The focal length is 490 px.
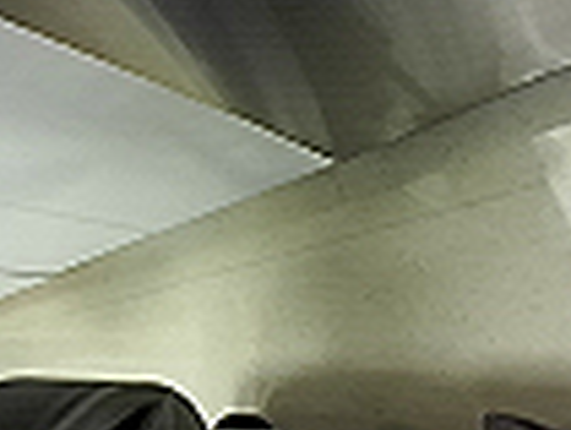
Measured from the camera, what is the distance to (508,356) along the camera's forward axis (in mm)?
691

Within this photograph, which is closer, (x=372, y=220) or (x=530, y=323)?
(x=530, y=323)

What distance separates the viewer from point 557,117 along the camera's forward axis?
70.7cm

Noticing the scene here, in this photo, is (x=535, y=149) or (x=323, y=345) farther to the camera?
(x=323, y=345)

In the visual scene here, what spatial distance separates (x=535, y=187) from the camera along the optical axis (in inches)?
27.87

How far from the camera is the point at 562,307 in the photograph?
666 mm

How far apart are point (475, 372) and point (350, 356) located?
195 mm

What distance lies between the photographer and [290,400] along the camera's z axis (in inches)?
34.51

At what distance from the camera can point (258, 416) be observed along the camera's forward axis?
0.858 meters

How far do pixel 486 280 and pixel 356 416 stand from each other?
0.975 feet

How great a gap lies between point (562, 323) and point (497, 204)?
180 mm

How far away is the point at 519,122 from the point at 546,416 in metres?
0.400

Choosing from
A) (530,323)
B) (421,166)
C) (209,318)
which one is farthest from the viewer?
(209,318)

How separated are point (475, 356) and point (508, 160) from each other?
28.6 cm

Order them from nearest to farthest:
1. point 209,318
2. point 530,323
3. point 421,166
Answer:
point 530,323 → point 421,166 → point 209,318

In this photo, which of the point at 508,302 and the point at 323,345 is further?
the point at 323,345

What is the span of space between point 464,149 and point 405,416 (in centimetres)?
41.5

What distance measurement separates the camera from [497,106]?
0.754 meters

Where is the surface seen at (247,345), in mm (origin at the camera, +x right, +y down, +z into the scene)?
(-76, 256, 965)

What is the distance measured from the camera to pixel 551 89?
716 mm

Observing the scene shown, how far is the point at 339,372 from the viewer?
2.715ft

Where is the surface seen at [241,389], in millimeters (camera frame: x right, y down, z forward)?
(-85, 337, 952)

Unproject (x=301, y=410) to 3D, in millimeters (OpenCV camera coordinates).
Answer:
(27, 340, 860)
